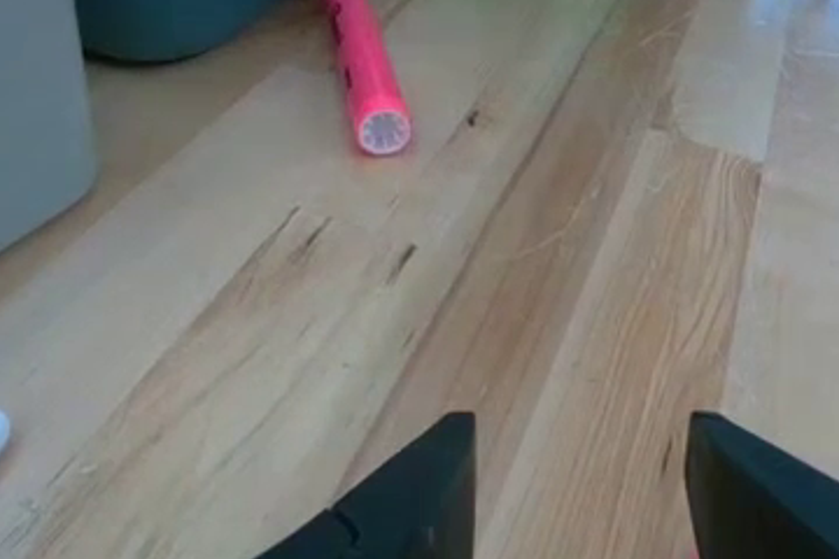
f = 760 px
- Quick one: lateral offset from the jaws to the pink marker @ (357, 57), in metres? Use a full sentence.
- To be in line with the pink marker @ (357, 57), the fingertips should slide 0.066 m to the left.
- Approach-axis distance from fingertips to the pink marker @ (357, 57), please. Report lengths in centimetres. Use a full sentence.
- The approach-axis offset between the TCP and the pink marker @ (357, 57) is 17.6 cm.
